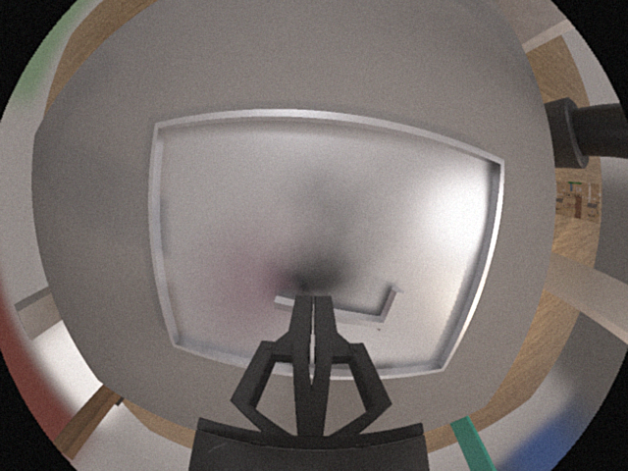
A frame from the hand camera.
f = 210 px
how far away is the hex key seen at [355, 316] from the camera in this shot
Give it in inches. That's 4.9 in.
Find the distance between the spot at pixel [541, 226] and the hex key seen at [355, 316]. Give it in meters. 0.206 m or so.
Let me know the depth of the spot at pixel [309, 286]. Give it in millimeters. About 128 mm from the camera.
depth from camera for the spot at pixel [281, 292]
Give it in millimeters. I'd say 130 mm.
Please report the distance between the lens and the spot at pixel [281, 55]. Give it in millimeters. It's about 99 mm away.
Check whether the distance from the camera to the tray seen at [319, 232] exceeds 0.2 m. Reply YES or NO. NO
